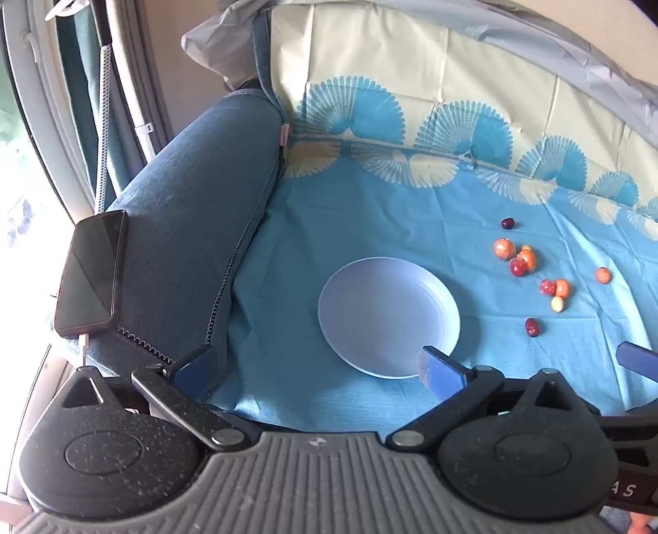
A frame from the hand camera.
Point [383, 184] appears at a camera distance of 64.2 cm.
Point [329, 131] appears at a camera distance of 68.0 cm.
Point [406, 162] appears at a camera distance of 68.9 cm.
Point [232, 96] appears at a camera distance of 62.7 cm.
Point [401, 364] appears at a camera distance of 37.3 cm.
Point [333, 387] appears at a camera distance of 35.7 cm.
